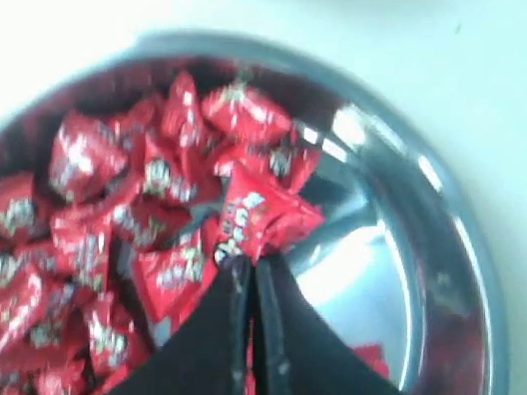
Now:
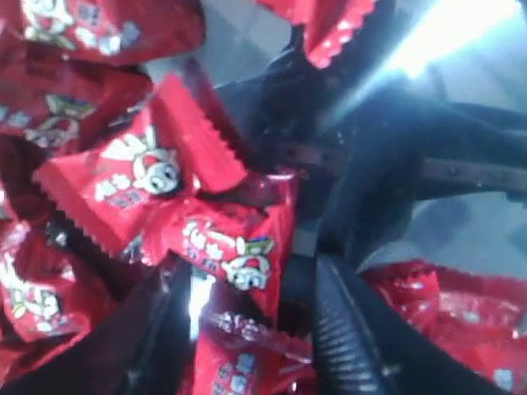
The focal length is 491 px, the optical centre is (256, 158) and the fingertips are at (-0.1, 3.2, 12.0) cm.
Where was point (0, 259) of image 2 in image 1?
[91, 316]
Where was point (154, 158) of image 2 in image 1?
[198, 257]
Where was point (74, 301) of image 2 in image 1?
[132, 345]
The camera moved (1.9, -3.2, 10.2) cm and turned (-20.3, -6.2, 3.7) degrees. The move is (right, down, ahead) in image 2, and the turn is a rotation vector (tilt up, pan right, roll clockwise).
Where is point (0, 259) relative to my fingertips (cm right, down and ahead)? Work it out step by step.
In image 1: (91, 316)
Lens distortion: small
Without the rotation = (91, 316) rotated by (20.3, 6.2, -3.7) degrees = (159, 143)
Parallax in x = 159 - 0 = 159 px
Pixels from centre = 159 - 256 = -97 px
Depth = (focal length × move right - pixels from centre × move ahead) / parallax = (491 × 1.9 - (-97) × 10.2) / 159 = (932.9 - (-989.4)) / 159 = 1922.3 / 159 = 12.1 cm
Right of the camera = (x - centre x) × depth / focal length = (0 - 256) × 12.1 / 491 = -6.3 cm
Down from the camera = (y - centre y) × depth / focal length = (259 - 158) × 12.1 / 491 = 2.5 cm
From the fingertips = (right, down, depth) - fingertips = (-6.3, 2.5, 12.1) - (-0.1, 3.2, 12.0) = (-6.2, -0.7, 0.1) cm
Between the fingers? no
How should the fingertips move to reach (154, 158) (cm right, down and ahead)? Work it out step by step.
In image 1: (198, 257)
Lens distortion: small
Without the rotation = (198, 257) rotated by (20.3, 6.2, -3.7) degrees = (253, 83)
Parallax in x = 253 - 154 = 99 px
Pixels from centre = 253 - 256 = -3 px
Depth = (focal length × move right - pixels from centre × move ahead) / parallax = (491 × 1.9 - (-3) × 10.2) / 99 = (932.9 - (-30.6)) / 99 = 963.5 / 99 = 9.7 cm
Right of the camera = (x - centre x) × depth / focal length = (154 - 256) × 9.7 / 491 = -2.0 cm
Down from the camera = (y - centre y) × depth / focal length = (158 - 158) × 9.7 / 491 = 0.0 cm
From the fingertips = (right, down, depth) - fingertips = (-2.0, 0.0, 9.7) - (-0.1, 3.2, 12.0) = (-1.9, -3.2, -2.3) cm
Between the fingers? no
